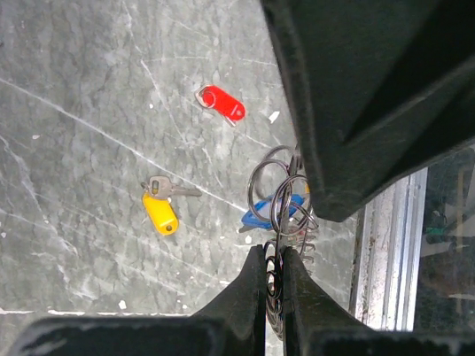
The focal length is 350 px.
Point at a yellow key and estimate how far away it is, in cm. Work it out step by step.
Pixel: (160, 212)
Edges: (154, 198), (171, 233)
Span in the image = sqrt((171 - 154)**2 + (233 - 198)**2) = 39 px
Real span ~ 3.9 cm
Distance from the camera = focal length * real span / span in the image = 350 * 3.9 / 39 = 35.0 cm
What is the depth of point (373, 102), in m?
0.081
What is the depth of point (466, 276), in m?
0.491
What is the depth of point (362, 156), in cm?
9.5
